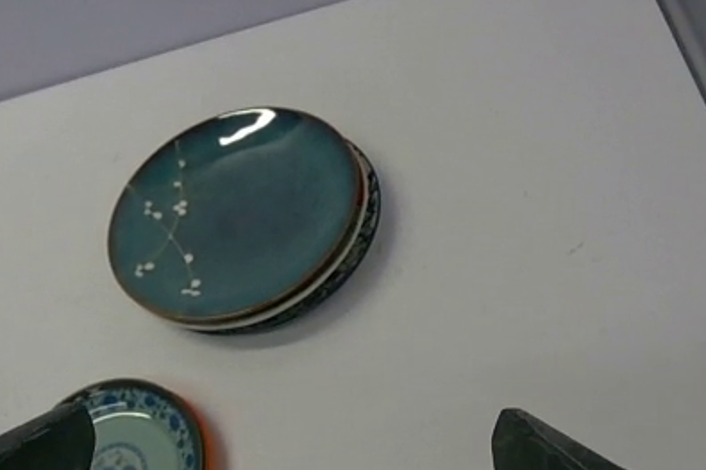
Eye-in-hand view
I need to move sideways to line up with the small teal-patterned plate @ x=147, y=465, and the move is 5 in to the left.
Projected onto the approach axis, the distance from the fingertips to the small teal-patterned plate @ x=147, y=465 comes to 7 in.
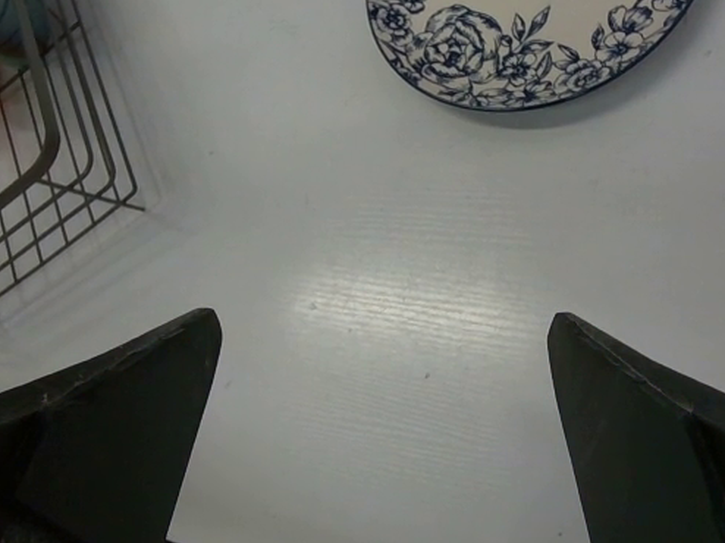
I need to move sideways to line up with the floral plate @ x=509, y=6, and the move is 3 in to the right.
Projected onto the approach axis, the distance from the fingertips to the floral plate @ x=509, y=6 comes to 11 in.
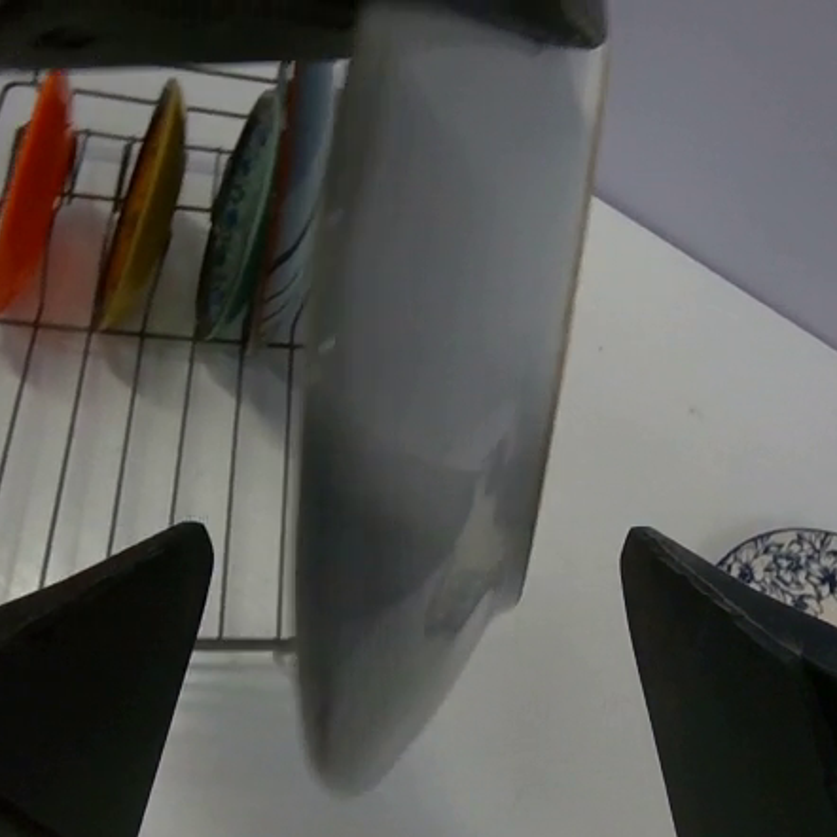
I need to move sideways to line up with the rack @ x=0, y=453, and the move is 10 in to the left.
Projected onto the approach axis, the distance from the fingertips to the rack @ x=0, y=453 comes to 7 in.
